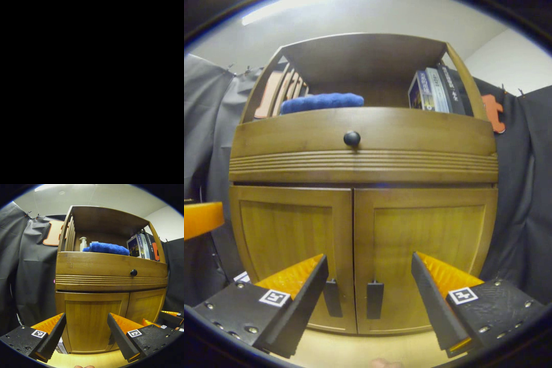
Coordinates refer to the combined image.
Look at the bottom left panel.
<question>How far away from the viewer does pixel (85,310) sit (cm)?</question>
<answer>Roughly 26.9 cm.</answer>
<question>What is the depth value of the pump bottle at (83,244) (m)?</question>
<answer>Looks like 0.492 m.</answer>
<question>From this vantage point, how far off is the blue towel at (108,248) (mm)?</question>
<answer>Looks like 303 mm.</answer>
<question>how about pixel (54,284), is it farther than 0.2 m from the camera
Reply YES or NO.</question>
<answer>YES</answer>
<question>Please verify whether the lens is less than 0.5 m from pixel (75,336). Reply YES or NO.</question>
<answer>YES</answer>
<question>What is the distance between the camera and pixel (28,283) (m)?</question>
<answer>Maybe 0.454 m.</answer>
